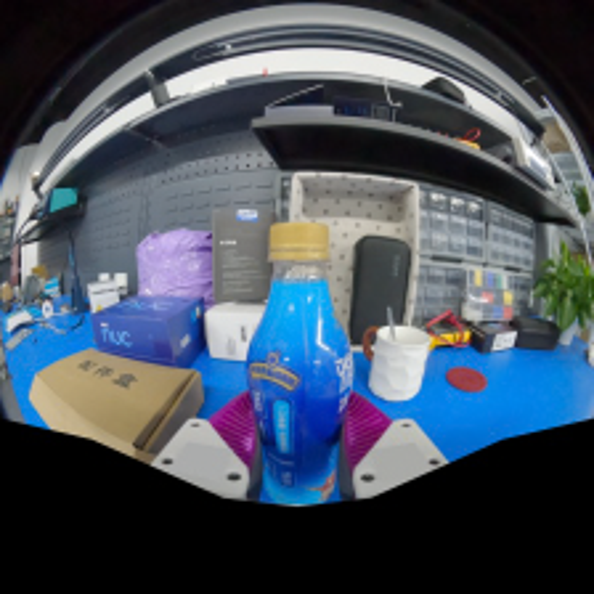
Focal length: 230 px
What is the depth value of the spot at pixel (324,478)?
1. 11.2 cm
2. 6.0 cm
1.
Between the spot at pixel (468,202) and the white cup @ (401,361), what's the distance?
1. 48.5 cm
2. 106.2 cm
1.
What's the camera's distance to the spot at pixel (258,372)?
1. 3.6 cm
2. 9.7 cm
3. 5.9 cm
2.
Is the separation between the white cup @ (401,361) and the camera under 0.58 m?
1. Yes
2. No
1.
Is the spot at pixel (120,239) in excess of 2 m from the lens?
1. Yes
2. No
2.
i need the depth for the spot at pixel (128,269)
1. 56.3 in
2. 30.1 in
2.
